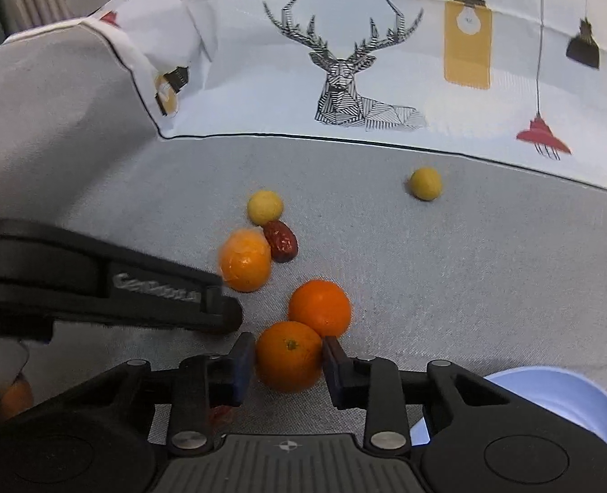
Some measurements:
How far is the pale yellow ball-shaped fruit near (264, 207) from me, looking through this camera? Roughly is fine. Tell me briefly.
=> Roughly 25 centimeters from the viewpoint.
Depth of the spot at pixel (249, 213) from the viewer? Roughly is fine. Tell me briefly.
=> Roughly 25 centimeters.
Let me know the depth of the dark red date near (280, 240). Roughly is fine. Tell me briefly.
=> Somewhere near 23 centimeters.
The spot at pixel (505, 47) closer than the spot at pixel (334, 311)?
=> No.
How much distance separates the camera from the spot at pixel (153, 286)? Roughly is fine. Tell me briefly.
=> Around 9 centimeters.
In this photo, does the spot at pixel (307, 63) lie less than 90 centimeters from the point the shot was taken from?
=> Yes.
